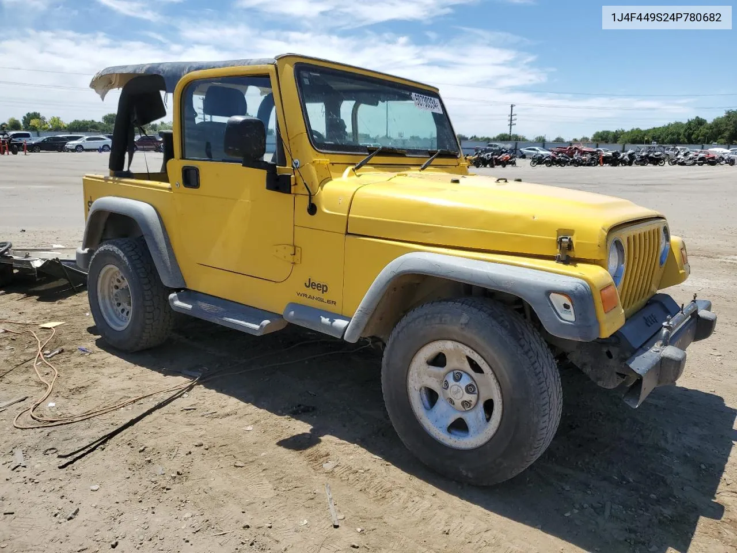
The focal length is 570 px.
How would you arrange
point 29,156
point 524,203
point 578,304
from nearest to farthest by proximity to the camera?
1. point 578,304
2. point 524,203
3. point 29,156

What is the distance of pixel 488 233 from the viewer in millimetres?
2844

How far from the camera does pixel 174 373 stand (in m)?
4.29

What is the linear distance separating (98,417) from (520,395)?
2613 millimetres

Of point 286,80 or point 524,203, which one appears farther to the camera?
point 286,80

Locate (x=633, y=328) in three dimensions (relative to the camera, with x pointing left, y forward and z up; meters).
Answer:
(-1.36, 2.94, -0.27)

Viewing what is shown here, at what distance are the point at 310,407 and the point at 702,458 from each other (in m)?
2.36

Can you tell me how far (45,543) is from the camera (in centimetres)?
250

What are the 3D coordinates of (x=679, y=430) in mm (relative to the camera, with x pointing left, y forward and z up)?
(-1940, 3562, -960)

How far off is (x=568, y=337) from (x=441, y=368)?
687 mm

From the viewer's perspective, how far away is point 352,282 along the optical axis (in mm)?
3268

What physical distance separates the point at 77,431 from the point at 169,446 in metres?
0.63

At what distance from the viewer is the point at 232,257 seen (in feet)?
12.7

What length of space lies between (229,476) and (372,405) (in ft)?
3.65

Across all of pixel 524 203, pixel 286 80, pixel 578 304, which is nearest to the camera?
pixel 578 304

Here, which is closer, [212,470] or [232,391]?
[212,470]

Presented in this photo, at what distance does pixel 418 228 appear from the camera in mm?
3020

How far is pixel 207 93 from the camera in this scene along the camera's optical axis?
4.02 metres

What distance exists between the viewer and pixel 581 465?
3.16 m

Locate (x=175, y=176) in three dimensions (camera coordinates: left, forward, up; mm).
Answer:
(1395, 4129, 722)

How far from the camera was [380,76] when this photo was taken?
4.06 meters

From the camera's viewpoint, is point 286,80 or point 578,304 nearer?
point 578,304

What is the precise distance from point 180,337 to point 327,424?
2085 millimetres
